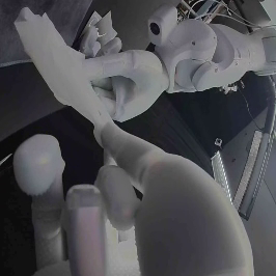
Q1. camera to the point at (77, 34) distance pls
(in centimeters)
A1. 27.9 centimeters

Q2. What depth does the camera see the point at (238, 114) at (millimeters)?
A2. 2323 millimeters

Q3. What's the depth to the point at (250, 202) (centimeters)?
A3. 47.7 centimeters

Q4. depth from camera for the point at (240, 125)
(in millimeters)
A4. 2359 millimeters

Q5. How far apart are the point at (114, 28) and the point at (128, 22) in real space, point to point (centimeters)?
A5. 5.9 centimeters

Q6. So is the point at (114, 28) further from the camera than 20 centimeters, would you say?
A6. yes

